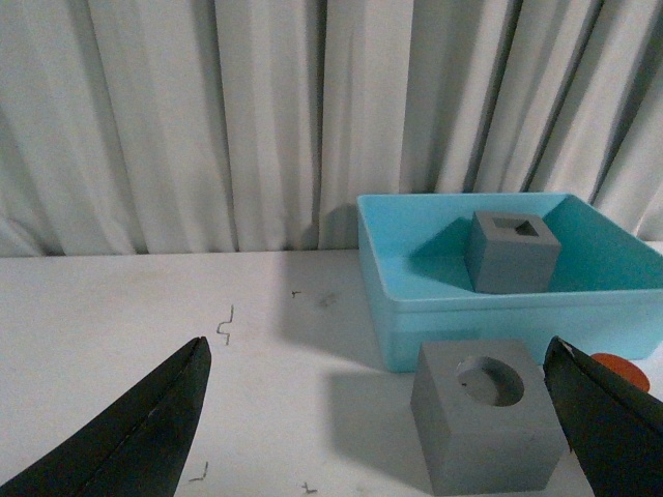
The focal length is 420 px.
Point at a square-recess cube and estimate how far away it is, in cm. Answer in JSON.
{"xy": [512, 251], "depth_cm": 50.0}
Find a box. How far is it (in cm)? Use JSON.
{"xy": [413, 310], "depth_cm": 37.5}
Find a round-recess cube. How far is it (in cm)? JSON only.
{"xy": [486, 428], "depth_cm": 28.3}
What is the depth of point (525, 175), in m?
0.604
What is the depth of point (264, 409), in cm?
39.4
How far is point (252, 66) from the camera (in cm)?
47.5
